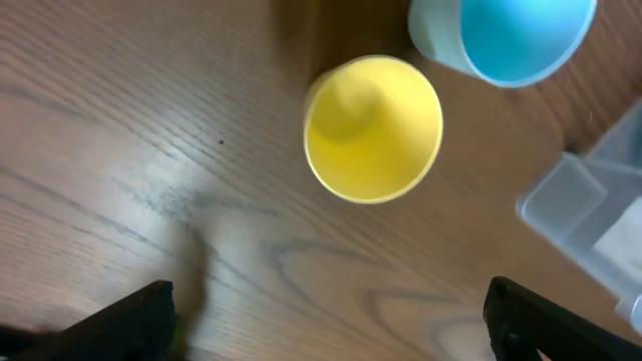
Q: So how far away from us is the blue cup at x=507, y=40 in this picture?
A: Around 202 millimeters.
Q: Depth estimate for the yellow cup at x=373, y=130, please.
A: Around 239 millimeters.
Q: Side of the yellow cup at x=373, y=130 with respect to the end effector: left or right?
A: Right.
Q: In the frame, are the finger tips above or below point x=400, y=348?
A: Above.
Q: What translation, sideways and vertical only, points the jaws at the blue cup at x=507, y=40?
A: 116 millimeters right, 62 millimeters up.
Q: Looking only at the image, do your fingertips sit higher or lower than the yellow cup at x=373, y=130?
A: Lower.
